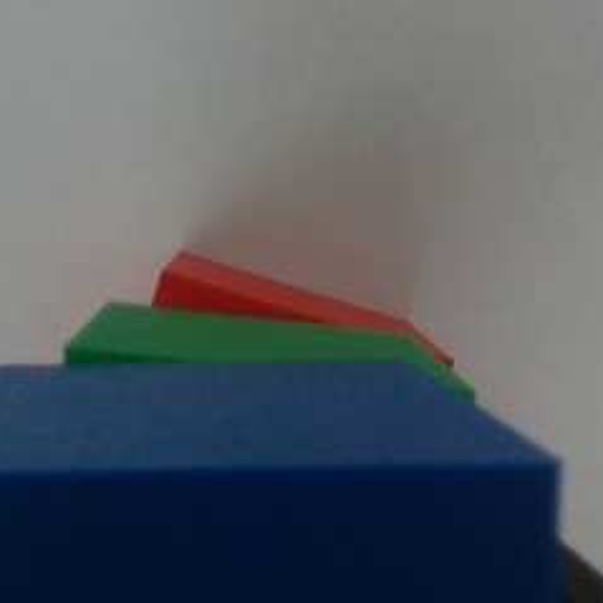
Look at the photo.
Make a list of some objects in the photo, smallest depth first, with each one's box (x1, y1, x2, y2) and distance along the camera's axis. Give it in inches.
1. green block: [63, 303, 474, 401]; 7.3 in
2. red block: [154, 250, 454, 366]; 8.6 in

